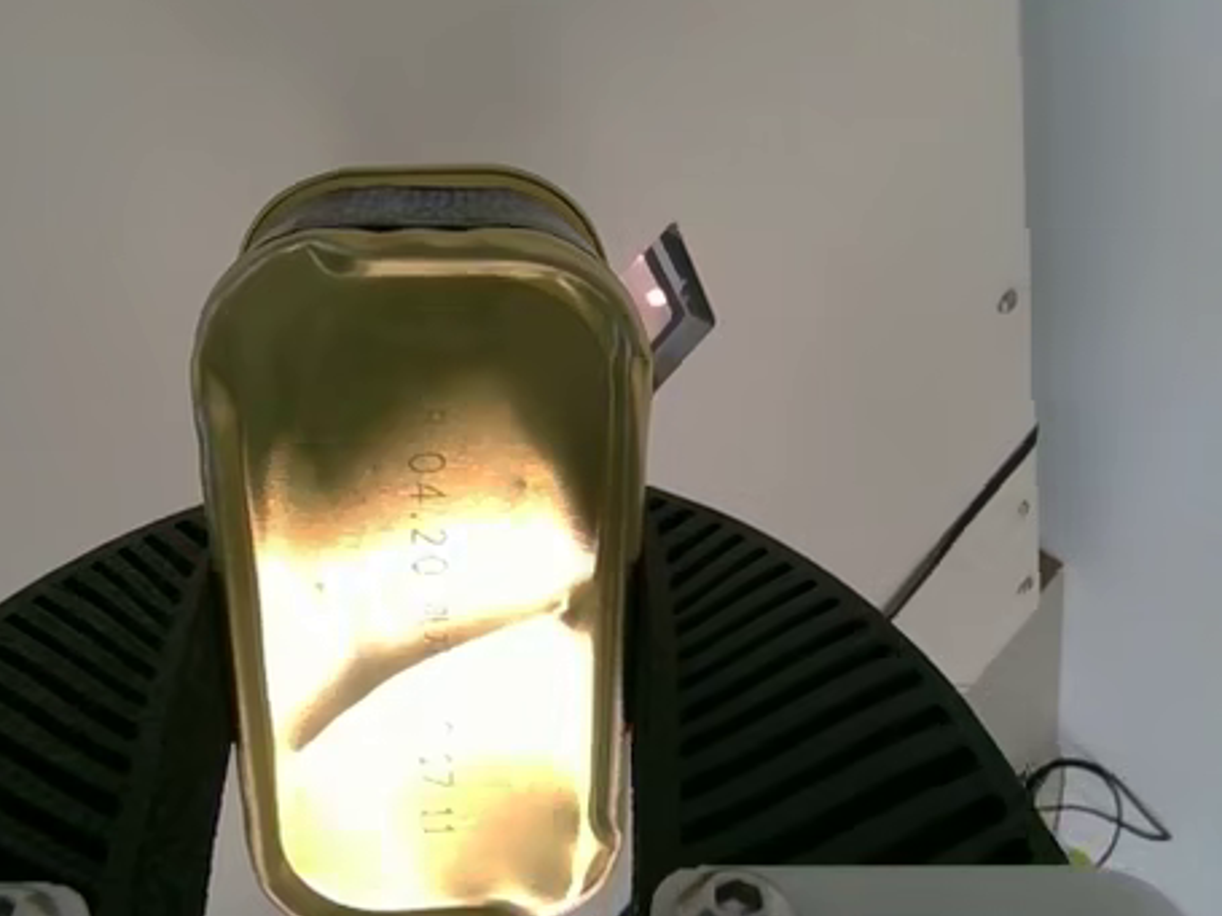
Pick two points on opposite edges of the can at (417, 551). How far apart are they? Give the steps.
Real span ~ 4.6 cm
Edge pixels: (215, 557), (636, 546)
Apparent span = sqrt((636 - 215)**2 + (557 - 546)**2) = 421 px
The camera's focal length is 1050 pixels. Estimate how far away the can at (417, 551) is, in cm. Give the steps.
Depth = focal length * real span / apparent span = 1050 * 4.6 / 421 = 11.5 cm
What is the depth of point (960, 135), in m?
0.480
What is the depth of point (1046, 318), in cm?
68.4
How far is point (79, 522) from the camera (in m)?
0.289
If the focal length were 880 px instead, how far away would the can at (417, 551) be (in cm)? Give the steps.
Depth = focal length * real span / apparent span = 880 * 4.6 / 421 = 9.6 cm
